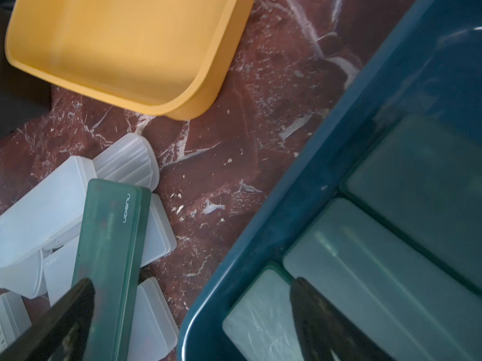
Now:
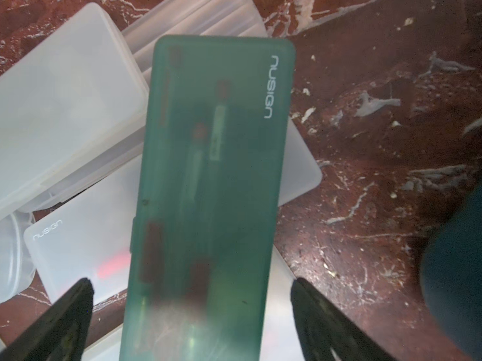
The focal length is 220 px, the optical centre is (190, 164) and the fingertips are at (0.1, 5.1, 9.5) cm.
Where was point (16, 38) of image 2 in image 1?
[55, 151]
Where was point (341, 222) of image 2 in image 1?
[193, 276]
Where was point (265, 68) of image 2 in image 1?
[125, 199]
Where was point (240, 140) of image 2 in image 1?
[116, 231]
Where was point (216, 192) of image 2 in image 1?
[107, 254]
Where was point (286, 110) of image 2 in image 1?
[135, 218]
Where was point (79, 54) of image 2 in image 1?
[66, 179]
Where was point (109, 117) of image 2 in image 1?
[76, 209]
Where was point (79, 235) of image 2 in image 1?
[65, 266]
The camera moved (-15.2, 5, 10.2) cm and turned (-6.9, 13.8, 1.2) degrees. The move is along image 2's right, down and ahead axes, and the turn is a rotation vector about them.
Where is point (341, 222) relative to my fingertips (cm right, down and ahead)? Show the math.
In image 1: (193, 276)
Lens distortion: small
Without the rotation = (193, 276) rotated by (6.9, -13.8, -1.2) degrees = (142, 247)
Shift in x = 142 - 341 = -199 px
Pixels from centre = 142 - 190 = -48 px
Depth = (focal length · move right - pixels from centre · move ahead) / shift = (220 · (-15.2) - (-48) · 10.2) / (-199) = (-3344 - (-489.6)) / (-199) = -2854.4 / (-199) = 14.3 cm
Right of the camera ≈ 9.9 cm
Down from the camera ≈ 3.5 cm
Offset = (right, down, depth) - fingertips = (9.9, 3.5, 14.3) - (0.1, 5.1, 9.5) = (9.8, -1.6, 4.8) cm
Would closing now pinch that exact spot? no
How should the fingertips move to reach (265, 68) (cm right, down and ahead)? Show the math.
In image 1: (125, 199)
Lens distortion: small
Without the rotation = (125, 199) rotated by (6.9, -13.8, -1.2) degrees = (64, 176)
Shift in x = 64 - 265 = -201 px
Pixels from centre = 64 - 190 = -126 px
Depth = (focal length · move right - pixels from centre · move ahead) / shift = (220 · (-15.2) - (-126) · 10.2) / (-201) = (-3344 - (-1285.2)) / (-201) = -2058.8 / (-201) = 10.2 cm
Right of the camera ≈ 3.5 cm
Down from the camera ≈ -4.2 cm
Offset = (right, down, depth) - fingertips = (3.5, -4.2, 10.2) - (0.1, 5.1, 9.5) = (3.4, -9.3, 0.7) cm
Would closing now pinch that exact spot? no
